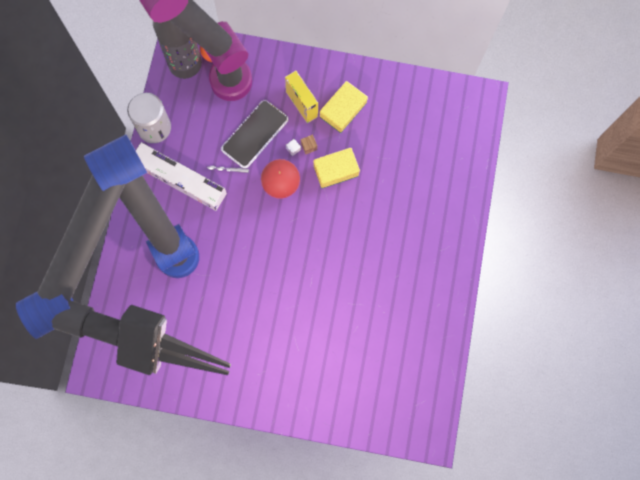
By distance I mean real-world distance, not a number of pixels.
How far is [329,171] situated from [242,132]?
217 millimetres

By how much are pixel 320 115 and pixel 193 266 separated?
43.3 cm

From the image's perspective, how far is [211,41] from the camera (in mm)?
1522

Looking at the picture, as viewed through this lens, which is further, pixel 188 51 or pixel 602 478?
pixel 602 478

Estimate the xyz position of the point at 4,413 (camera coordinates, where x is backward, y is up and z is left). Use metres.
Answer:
(-2.443, -0.529, 0.961)

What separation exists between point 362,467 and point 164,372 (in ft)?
3.242

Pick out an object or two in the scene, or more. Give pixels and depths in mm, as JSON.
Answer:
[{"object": "phone", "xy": [254, 134], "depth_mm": 1759}]

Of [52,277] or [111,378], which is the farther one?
[111,378]

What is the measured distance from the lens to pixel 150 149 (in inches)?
67.45

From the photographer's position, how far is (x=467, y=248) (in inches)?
67.55

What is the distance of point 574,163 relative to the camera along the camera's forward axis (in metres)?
2.657

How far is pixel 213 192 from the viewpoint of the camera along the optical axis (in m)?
1.693

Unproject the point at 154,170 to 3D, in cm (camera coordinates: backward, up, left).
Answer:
(-170.2, 14.8, 35.1)

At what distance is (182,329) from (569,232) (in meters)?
1.455

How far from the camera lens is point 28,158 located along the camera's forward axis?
1919mm

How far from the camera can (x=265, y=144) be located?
1.754 meters

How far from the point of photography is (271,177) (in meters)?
1.669

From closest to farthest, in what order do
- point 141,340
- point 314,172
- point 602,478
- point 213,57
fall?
point 141,340, point 213,57, point 314,172, point 602,478
